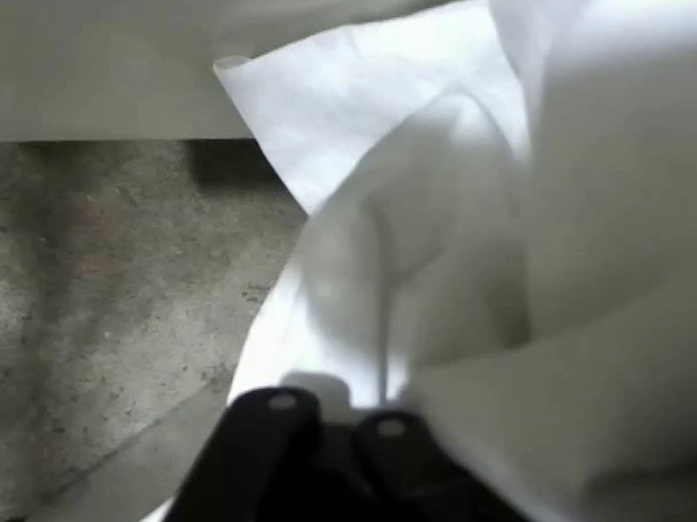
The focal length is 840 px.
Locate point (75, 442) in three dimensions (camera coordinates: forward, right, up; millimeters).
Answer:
(877, -273, -184)

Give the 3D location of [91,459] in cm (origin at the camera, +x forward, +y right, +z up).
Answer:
(88.0, -25.9, -20.2)

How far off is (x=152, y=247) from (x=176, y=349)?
10.9 centimetres

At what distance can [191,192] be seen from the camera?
0.905m

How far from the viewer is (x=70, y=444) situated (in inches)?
34.53

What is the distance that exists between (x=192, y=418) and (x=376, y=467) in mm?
774

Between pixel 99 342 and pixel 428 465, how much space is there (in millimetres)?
819

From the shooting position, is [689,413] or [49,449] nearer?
[689,413]

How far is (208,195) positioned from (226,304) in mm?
117

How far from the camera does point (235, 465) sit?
113mm

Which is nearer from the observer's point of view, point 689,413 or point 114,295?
point 689,413

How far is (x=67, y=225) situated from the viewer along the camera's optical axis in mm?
883

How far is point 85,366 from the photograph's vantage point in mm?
881

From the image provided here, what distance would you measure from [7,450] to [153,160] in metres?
0.324

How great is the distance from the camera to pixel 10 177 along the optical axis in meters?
0.876

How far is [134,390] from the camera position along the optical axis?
2.920 ft

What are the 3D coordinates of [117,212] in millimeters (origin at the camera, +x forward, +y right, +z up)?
(891, -234, 49)

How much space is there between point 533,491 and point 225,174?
834mm

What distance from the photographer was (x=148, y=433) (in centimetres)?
88.7

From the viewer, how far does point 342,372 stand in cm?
14.3
